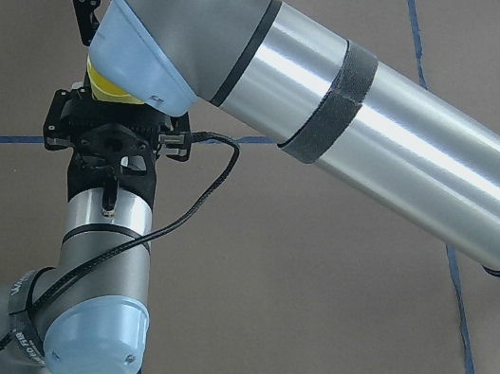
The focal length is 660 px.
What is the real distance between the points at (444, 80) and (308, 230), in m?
0.309
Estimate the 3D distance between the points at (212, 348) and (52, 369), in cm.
33.3
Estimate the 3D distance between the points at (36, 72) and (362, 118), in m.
0.633
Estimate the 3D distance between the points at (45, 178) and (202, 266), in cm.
23.9
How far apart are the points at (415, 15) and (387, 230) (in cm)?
34.6
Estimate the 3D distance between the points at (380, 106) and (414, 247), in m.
0.512
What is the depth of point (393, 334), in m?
0.808
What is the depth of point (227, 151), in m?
0.894
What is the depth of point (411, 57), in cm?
94.7
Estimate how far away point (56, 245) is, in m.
0.847
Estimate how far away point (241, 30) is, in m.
0.382
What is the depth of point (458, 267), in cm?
83.5
